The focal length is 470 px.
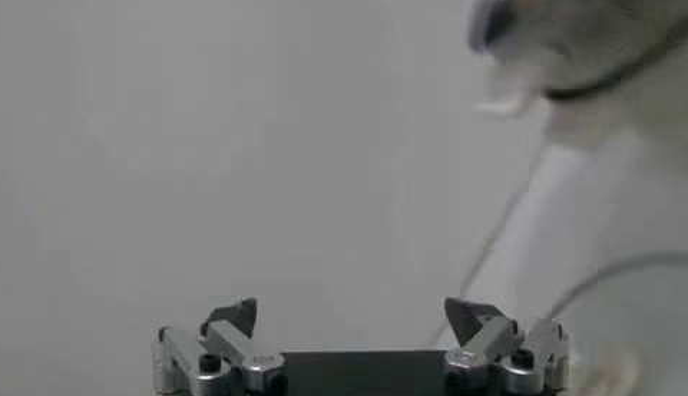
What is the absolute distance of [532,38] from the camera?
294 mm

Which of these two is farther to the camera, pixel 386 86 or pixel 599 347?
pixel 386 86

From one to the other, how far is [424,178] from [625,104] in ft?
1.249

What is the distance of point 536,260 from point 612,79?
30.5cm

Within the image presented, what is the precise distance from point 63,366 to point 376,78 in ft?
2.129

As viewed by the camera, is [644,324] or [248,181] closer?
[644,324]

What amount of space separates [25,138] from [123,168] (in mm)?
149

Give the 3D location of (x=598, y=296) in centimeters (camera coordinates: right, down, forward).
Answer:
(23.0, 8.9, 43.4)

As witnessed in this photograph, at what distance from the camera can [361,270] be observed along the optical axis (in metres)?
0.697

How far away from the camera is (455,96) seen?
2.180 feet

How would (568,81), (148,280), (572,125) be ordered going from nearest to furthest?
(568,81), (572,125), (148,280)

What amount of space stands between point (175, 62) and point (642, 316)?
614mm

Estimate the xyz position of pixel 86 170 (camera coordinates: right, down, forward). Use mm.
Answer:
(-376, -41, 669)

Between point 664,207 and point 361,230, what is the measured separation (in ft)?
1.229

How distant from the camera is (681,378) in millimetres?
325

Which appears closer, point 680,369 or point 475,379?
point 475,379

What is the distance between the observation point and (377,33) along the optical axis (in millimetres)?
648

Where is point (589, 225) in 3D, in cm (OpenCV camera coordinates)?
(25.6, 2.9, 49.9)

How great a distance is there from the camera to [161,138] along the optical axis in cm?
66.4

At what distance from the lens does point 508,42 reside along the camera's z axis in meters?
0.309

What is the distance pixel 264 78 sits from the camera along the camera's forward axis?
654mm

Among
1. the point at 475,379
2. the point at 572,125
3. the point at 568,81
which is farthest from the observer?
the point at 572,125

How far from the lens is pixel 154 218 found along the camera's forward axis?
68.1cm
